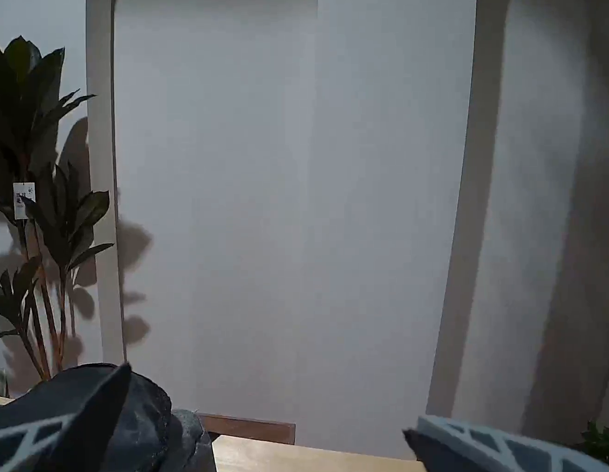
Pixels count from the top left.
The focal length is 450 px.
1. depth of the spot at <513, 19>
158.9 centimetres.
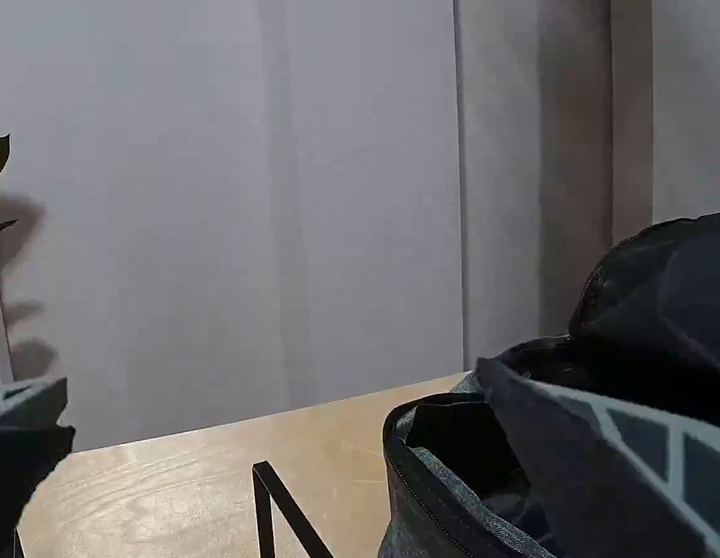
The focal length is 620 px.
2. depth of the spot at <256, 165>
173.1 centimetres.
